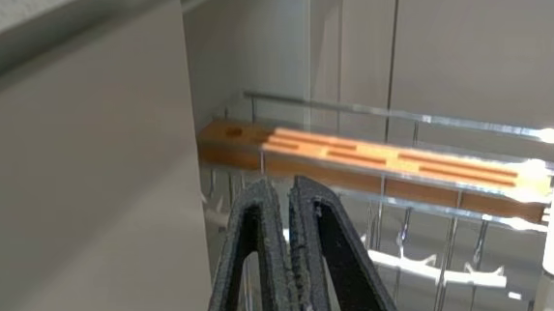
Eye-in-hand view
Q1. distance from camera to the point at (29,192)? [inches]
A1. approximately 13.4 inches

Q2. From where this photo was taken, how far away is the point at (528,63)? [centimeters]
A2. approximately 72.5 centimeters

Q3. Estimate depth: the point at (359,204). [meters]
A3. approximately 0.645 meters

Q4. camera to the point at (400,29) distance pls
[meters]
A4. approximately 0.756 meters

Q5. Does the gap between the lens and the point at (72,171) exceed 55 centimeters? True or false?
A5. false

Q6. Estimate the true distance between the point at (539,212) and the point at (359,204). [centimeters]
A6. approximately 16.6 centimeters

